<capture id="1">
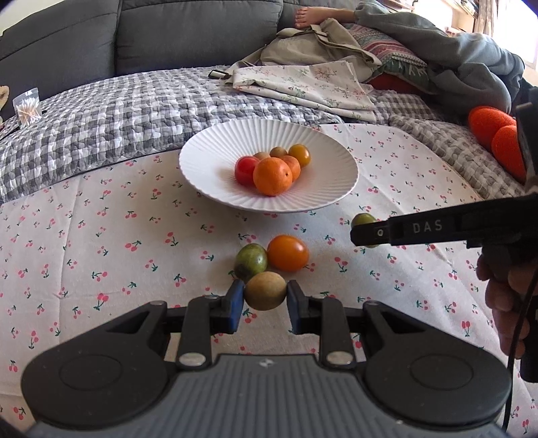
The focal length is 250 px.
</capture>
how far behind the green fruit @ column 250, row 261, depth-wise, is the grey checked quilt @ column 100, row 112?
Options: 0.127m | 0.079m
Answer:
0.127m
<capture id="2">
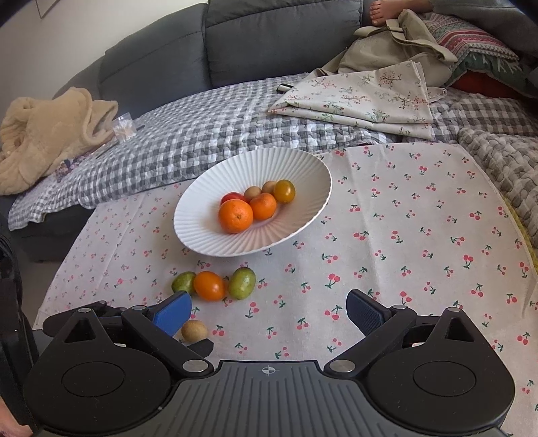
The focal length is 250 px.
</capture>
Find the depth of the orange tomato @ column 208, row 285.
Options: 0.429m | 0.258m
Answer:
0.258m
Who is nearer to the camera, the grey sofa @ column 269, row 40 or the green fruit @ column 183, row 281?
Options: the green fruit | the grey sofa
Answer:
the green fruit
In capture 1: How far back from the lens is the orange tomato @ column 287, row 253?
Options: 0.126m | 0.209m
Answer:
0.209m
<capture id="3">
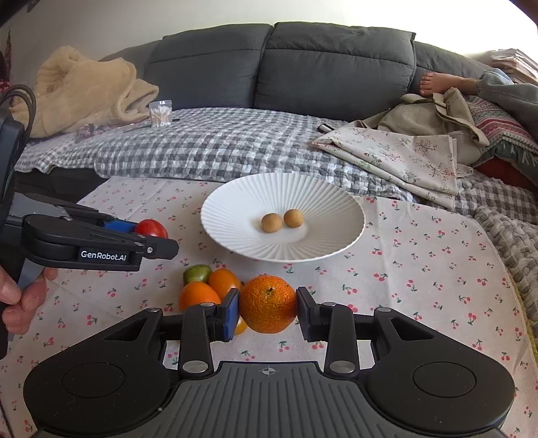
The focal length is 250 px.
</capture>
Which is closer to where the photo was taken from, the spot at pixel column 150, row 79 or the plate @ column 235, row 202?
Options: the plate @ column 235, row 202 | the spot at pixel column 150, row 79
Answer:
the plate @ column 235, row 202
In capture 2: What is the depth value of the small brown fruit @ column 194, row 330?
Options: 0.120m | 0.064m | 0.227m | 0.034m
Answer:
0.227m
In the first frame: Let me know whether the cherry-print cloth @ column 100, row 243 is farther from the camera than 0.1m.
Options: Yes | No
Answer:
Yes
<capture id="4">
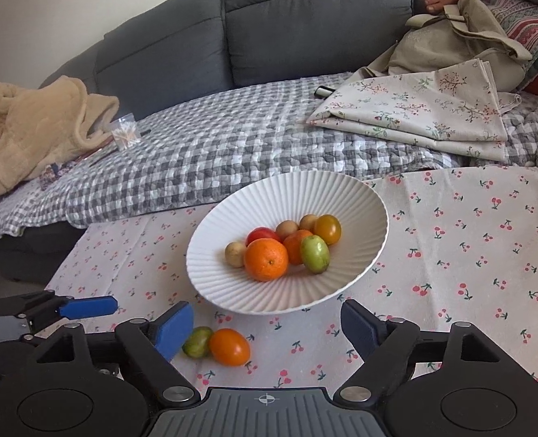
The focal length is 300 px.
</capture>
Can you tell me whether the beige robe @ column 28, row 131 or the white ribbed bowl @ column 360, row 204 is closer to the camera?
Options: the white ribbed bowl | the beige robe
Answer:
the white ribbed bowl
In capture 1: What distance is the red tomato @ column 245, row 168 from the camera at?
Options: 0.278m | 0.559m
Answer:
0.278m
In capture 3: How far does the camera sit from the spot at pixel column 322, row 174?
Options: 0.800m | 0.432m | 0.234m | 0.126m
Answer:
0.432m
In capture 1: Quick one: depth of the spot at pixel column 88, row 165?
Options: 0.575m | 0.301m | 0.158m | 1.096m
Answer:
0.301m
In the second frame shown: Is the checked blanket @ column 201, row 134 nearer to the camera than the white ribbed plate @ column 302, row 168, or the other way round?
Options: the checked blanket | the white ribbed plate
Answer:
the white ribbed plate
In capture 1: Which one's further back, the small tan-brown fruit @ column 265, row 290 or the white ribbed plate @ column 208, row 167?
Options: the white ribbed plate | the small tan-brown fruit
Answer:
the white ribbed plate
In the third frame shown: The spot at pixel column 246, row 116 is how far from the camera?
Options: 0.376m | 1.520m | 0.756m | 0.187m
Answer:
0.756m
